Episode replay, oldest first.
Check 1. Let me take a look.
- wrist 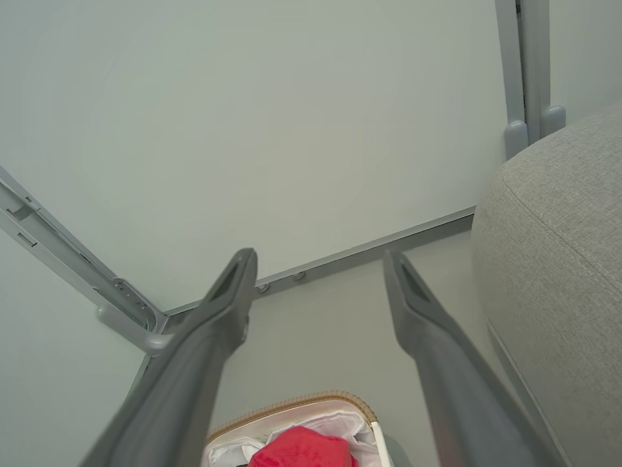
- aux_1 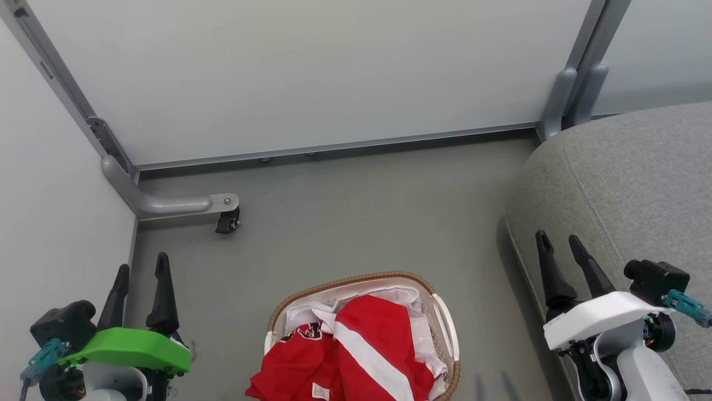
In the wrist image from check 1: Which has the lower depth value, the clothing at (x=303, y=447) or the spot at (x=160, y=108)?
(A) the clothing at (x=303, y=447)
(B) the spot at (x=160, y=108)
(A) the clothing at (x=303, y=447)

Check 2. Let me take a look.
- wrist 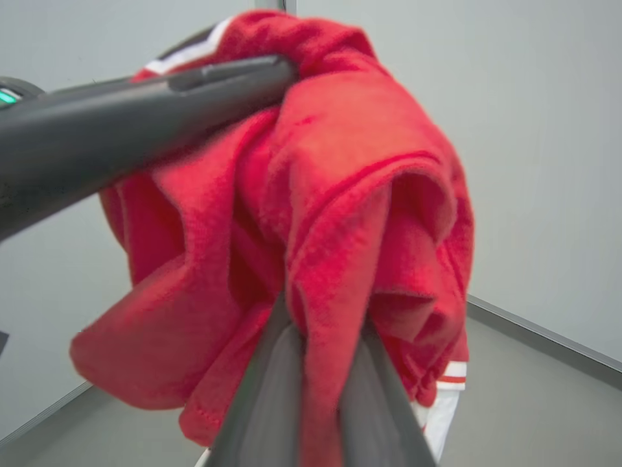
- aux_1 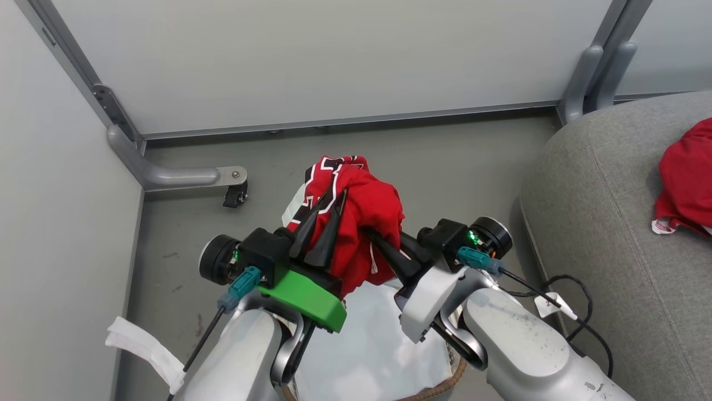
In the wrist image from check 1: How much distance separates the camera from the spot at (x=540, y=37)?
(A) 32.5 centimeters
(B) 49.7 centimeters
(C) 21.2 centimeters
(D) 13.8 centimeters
(B) 49.7 centimeters

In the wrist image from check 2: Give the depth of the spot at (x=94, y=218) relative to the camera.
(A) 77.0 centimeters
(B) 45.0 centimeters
(B) 45.0 centimeters

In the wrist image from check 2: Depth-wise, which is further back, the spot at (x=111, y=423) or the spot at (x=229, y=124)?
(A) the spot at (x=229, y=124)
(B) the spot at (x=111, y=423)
(B) the spot at (x=111, y=423)

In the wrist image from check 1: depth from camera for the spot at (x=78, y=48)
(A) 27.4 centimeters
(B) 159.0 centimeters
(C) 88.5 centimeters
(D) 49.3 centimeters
(D) 49.3 centimeters

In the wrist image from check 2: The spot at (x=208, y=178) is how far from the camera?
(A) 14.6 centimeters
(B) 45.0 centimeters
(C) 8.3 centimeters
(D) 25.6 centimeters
(C) 8.3 centimeters

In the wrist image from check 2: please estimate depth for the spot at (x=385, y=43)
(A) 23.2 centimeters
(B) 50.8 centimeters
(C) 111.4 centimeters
(B) 50.8 centimeters

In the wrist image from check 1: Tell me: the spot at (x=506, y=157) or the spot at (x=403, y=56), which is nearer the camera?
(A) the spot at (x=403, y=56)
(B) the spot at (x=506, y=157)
(A) the spot at (x=403, y=56)

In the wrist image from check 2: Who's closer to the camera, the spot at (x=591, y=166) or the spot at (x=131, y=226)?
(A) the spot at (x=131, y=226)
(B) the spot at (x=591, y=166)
(A) the spot at (x=131, y=226)

